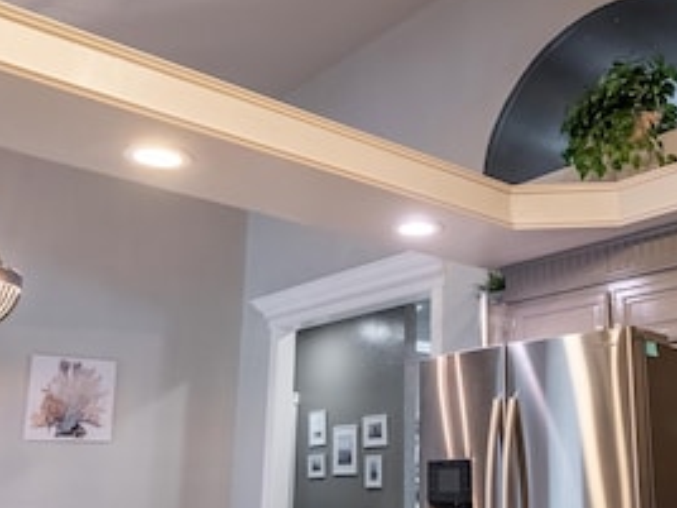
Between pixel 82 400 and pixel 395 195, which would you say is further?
pixel 82 400

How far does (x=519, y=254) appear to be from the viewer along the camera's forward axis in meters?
3.05

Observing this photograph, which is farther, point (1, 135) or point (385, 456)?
point (385, 456)

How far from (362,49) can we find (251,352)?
221 cm

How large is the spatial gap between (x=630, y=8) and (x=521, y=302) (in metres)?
1.39

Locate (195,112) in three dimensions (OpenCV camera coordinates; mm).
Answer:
(-361, -364, 2125)

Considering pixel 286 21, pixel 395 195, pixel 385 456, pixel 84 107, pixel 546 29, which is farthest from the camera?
pixel 385 456

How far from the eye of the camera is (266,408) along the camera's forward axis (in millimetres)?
5235

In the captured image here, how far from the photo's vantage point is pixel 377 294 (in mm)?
4377

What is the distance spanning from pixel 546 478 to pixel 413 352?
3703mm

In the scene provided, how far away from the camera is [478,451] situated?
249cm

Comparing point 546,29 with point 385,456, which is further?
point 385,456

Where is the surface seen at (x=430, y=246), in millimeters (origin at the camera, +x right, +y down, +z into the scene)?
(373, -23, 3011)

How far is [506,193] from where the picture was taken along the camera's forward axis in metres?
2.75

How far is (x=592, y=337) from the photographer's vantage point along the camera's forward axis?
2216mm

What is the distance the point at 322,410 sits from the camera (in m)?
6.61

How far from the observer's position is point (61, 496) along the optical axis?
484cm

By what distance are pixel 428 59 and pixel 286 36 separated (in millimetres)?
879

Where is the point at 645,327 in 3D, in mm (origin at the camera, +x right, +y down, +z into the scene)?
(1085, 260, 2610)

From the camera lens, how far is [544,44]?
364cm

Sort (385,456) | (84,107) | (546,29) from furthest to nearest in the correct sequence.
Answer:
1. (385,456)
2. (546,29)
3. (84,107)

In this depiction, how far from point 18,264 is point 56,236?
0.99ft

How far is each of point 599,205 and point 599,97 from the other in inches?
18.5
